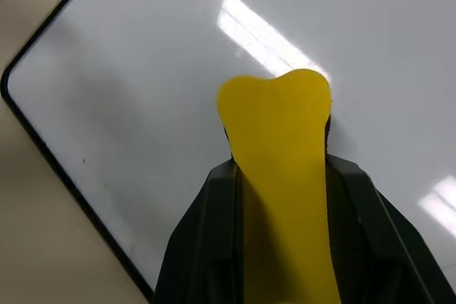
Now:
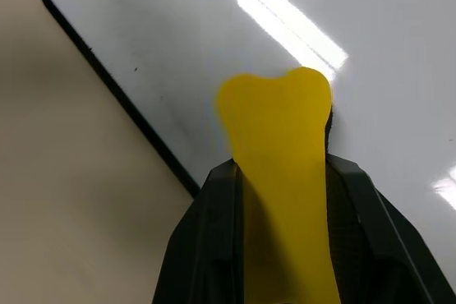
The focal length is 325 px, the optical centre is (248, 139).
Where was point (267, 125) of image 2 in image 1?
moved
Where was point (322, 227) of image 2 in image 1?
moved
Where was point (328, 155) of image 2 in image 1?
on the gripper
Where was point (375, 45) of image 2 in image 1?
hidden
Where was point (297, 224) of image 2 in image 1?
moved
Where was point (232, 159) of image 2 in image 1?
on the gripper
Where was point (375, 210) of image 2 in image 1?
on the gripper
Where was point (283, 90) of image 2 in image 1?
moved
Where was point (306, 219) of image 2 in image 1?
moved
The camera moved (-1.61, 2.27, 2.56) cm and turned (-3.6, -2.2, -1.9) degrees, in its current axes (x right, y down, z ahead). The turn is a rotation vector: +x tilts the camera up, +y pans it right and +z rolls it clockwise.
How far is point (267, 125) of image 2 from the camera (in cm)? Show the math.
Same point in image 1: it moved, so can't triangulate
Depth ≈ 9.5 cm
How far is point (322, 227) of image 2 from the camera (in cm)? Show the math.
Same point in image 1: it moved, so can't triangulate
Depth ≈ 8.8 cm
